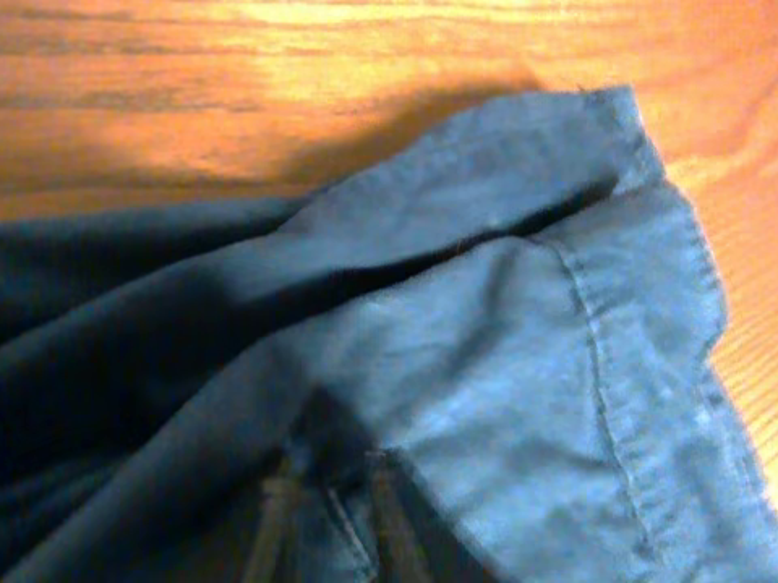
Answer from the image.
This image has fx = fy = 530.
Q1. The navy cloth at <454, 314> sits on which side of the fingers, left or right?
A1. Right.

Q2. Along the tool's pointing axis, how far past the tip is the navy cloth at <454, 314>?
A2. 0.052 m.

